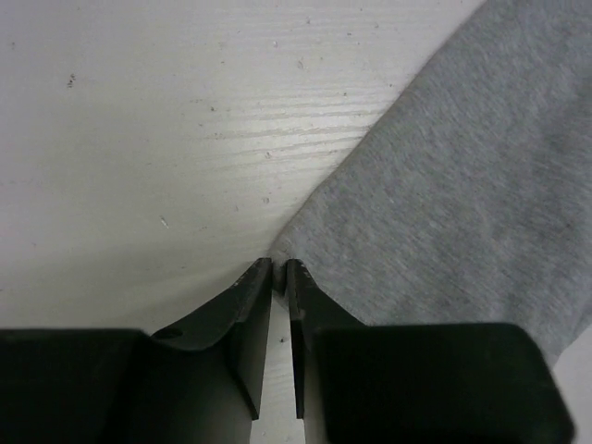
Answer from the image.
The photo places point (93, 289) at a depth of 0.15 m.
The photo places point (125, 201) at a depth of 0.15 m.
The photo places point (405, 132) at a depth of 0.17 m.
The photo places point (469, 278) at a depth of 0.17 m.
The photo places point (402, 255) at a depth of 0.17 m.
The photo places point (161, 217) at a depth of 0.15 m.
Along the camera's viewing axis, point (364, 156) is 0.17 m out.
